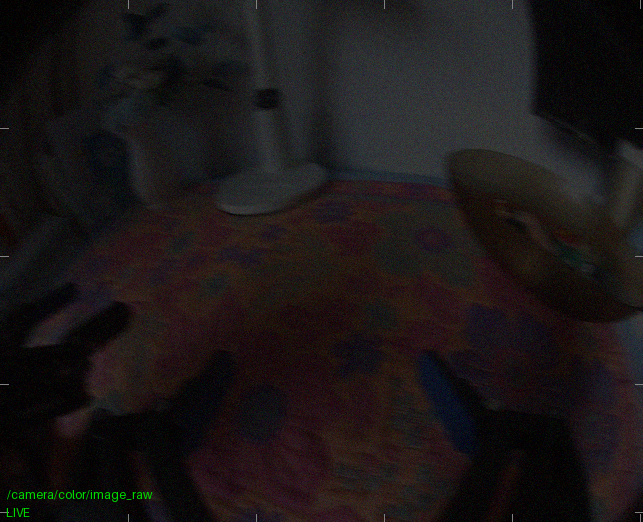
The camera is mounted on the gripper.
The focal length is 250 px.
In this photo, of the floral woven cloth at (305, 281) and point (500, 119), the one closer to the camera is the floral woven cloth at (305, 281).
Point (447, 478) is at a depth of 8.6 centimeters.
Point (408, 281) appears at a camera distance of 18.7 centimeters.
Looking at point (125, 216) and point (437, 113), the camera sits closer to point (437, 113).
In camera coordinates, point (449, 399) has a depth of 7.1 centimeters.
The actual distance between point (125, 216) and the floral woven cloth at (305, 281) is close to 41.0 centimeters.
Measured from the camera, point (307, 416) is 12.2 centimeters away.
